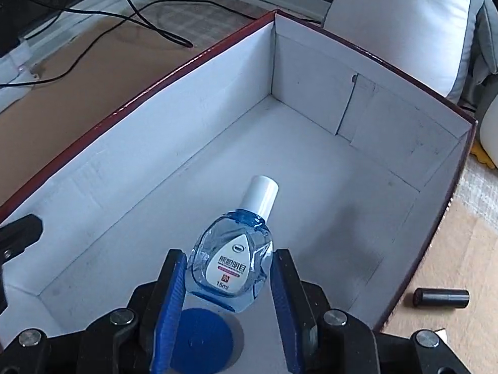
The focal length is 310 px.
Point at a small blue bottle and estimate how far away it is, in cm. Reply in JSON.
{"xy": [230, 261], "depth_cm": 11.4}
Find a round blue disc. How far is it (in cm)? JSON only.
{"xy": [205, 343], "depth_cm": 18.8}
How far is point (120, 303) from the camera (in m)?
0.21
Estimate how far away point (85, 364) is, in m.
0.06
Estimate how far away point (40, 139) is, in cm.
30.9
